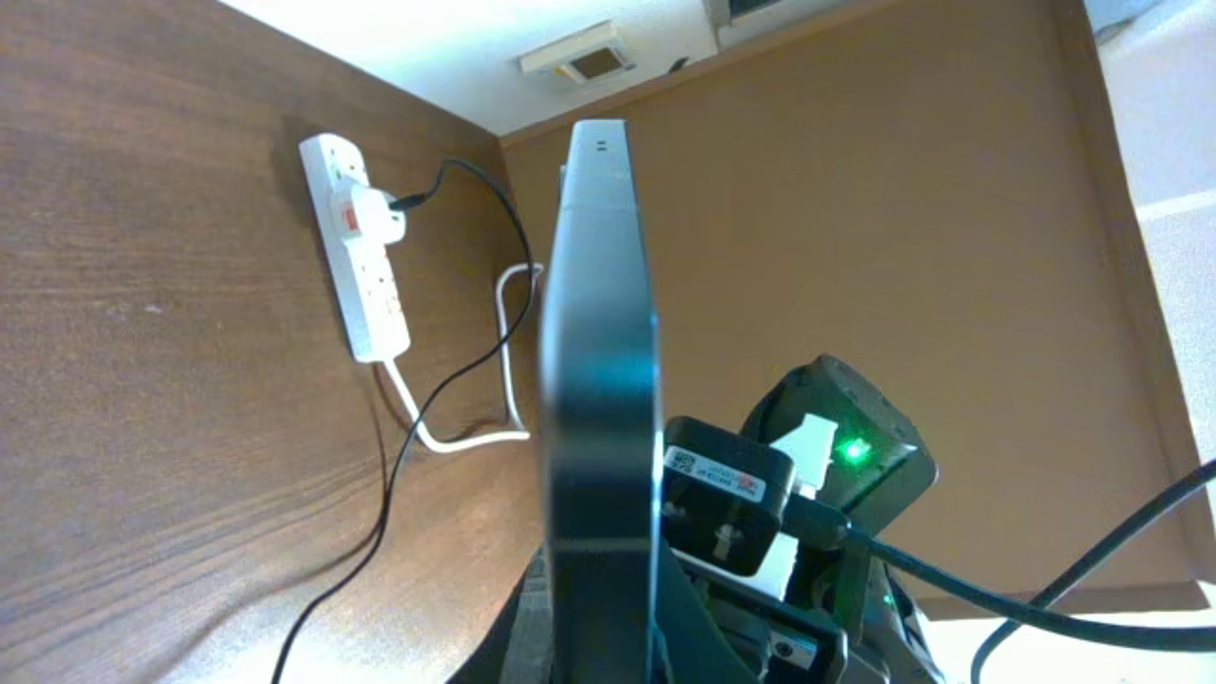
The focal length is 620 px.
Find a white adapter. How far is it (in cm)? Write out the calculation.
Position in the image: (361, 225)
Opposite edges: (339, 137), (396, 354)
Apparent span = √((396 − 339)² + (354 − 137)²) = 224 px
True span ≈ 20.5 cm
Depth = focal length × true span ÷ apparent span = 620 × 20.5 ÷ 224 = 56.7 cm
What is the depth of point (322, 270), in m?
0.54
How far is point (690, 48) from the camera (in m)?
0.84
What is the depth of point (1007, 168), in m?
0.78
